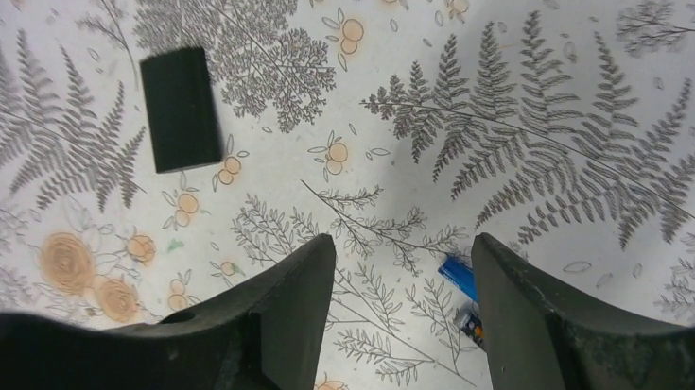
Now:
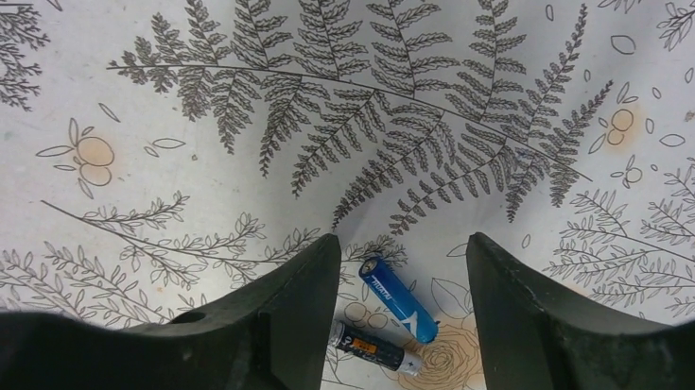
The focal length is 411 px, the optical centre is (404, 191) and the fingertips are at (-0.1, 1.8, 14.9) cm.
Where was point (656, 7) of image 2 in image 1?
out of view
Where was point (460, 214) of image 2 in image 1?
[577, 234]
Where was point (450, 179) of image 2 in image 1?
[571, 203]
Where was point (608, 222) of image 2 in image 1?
out of view
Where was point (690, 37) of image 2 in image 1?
out of view
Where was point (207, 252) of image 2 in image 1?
[384, 232]
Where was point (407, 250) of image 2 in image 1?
[530, 258]
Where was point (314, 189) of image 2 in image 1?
[466, 196]
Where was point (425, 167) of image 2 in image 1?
[552, 191]
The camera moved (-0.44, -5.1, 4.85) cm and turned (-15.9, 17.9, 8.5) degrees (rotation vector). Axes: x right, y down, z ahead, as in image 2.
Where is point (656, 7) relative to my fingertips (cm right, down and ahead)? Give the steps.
In image 1: out of view, so can't triangulate
Depth by eye ≈ 13.4 cm
Right of the camera = (x - centre x) · depth / focal length = (656 - 404) · 13.4 / 411 = 8.2 cm
Down from the camera = (y - centre y) · depth / focal length = (7 - 191) · 13.4 / 411 = -6.0 cm
From the fingertips = (right, down, depth) - fingertips = (8.2, -6.0, 13.4) - (-0.1, 1.8, 14.9) = (8.3, -7.8, -1.5) cm
Would closing now pinch that exact spot? no
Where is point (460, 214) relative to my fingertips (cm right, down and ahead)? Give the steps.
In image 1: (577, 234)
Lens distortion: small
Corrected for the turn = (577, 234) rotated by (15.9, -17.9, -8.5) degrees = (437, 104)
Parallax in y = 104 - 214 = -110 px
Pixels from centre = 104 - 191 = -87 px
Depth = (focal length · move down - pixels from centre · move ahead) / parallax = (411 · (-5.1) - (-87) · 4.85) / (-110) = (-2096.1 - (-421.95)) / (-110) = -1674.15 / (-110) = 15.2 cm
Right of the camera = (x - centre x) · depth / focal length = (460 - 404) · 15.2 / 411 = 2.1 cm
Down from the camera = (y - centre y) · depth / focal length = (214 - 191) · 15.2 / 411 = 0.9 cm
From the fingertips = (right, down, depth) - fingertips = (2.1, 0.9, 15.2) - (-0.1, 1.8, 14.9) = (2.2, -0.9, 0.3) cm
Would closing now pinch that exact spot? maybe
